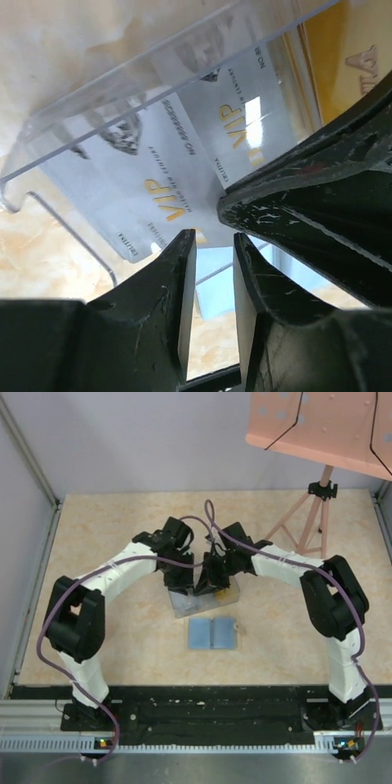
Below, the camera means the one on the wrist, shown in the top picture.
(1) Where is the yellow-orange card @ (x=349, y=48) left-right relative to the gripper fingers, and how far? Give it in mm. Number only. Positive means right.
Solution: +62
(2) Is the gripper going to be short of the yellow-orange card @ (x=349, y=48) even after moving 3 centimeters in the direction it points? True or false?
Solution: True
